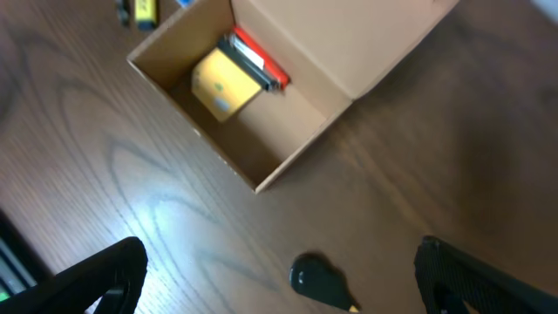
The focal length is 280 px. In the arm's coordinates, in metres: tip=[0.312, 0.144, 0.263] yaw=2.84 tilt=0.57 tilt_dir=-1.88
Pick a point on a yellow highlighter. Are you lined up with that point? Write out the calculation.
Yellow highlighter: at (146, 21)
Where the gripper would land: (276, 213)
Error right in the picture ≈ -0.178 m
Error up in the picture ≈ 0.253 m
Picture right, in the arm's axes = (cos(yaw), sin(yaw)) = (cos(2.84), sin(2.84)) = (-0.955, 0.297)
Picture up, in the arm's axes = (-sin(yaw), cos(yaw)) = (-0.297, -0.955)
Move = error right × picture right + error up × picture up = -0.178 × (-0.955, 0.297) + 0.253 × (-0.297, -0.955) = (0.095, -0.294) m
Goal = tip + move = (0.312, 0.144) + (0.095, -0.294) = (0.407, -0.150) m
Distance to move = √(0.095² + (-0.294)²) = 0.309 m
Lined up (within 0.02 m)? 0.309 ≥ 0.02, so no
